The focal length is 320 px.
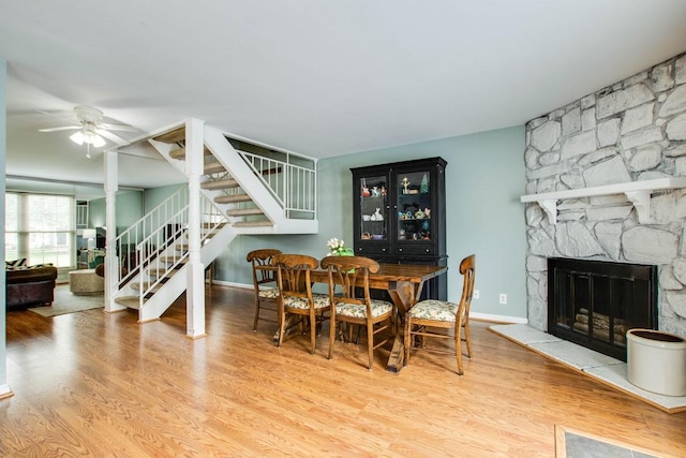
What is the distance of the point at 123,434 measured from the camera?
178 centimetres

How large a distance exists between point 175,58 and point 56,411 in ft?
7.93

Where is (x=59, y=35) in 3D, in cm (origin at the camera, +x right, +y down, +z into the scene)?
(-175, -119, 200)

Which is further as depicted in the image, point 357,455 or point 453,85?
point 453,85

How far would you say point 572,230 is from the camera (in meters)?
3.19

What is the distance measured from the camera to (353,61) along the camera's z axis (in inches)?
92.1

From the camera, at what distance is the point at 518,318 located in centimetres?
379

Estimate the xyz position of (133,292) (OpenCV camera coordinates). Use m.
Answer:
(-3.12, 0.94, 4.82)

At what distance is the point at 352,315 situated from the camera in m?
2.77

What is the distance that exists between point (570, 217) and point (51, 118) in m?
5.51

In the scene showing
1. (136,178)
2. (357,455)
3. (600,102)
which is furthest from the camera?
(136,178)

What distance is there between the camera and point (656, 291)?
8.16 ft

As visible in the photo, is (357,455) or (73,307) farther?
(73,307)

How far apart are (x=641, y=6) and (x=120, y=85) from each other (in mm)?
3601

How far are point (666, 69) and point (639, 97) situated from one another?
0.23m

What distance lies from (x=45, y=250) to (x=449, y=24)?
396 inches

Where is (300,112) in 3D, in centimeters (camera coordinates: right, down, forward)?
(-44, -121, 335)

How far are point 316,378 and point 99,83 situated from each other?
115 inches

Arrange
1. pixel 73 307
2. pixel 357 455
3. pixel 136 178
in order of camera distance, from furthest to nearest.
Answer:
pixel 136 178 → pixel 73 307 → pixel 357 455

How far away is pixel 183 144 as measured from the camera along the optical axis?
445 centimetres

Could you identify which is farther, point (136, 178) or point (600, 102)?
point (136, 178)

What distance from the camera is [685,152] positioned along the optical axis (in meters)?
2.32

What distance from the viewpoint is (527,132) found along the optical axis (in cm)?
368
